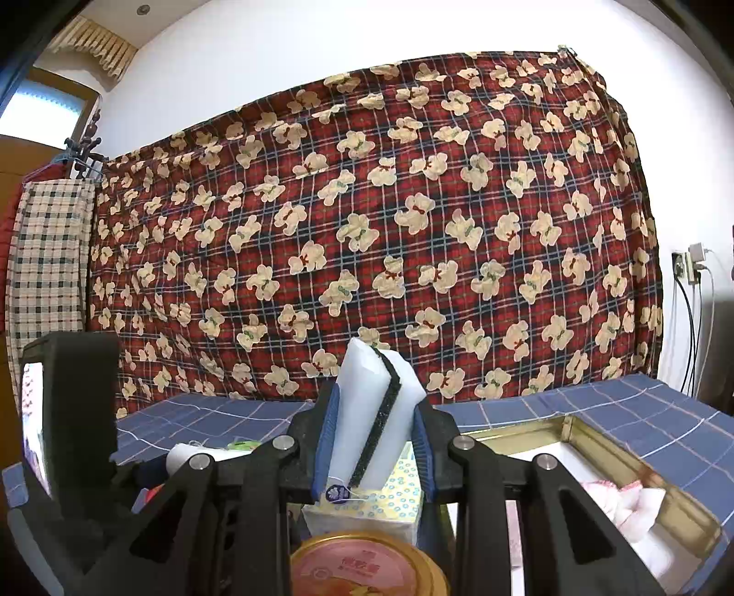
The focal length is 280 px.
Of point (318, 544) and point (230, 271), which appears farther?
point (230, 271)

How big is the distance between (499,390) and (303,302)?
1.397 feet

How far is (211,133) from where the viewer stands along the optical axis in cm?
53.6

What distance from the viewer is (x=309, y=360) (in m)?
0.539

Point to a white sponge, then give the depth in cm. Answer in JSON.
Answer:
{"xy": [370, 412], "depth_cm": 9.5}

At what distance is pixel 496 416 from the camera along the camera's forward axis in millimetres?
433

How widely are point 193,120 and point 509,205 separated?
833 mm

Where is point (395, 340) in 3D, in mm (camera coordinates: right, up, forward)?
(46, -46, 520)

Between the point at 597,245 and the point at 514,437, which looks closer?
the point at 514,437

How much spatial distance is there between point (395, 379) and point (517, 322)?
0.488m

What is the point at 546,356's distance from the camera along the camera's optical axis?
0.492m

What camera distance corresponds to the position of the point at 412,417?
0.099m

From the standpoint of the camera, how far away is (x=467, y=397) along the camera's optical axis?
0.525 m

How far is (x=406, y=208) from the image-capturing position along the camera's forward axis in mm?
482

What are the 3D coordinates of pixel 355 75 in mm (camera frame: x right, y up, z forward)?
(-33, 536, 459)

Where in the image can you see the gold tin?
(610,450)

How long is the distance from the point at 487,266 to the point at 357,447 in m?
0.468

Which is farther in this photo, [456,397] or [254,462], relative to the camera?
[456,397]

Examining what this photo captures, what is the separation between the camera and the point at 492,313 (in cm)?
50.3
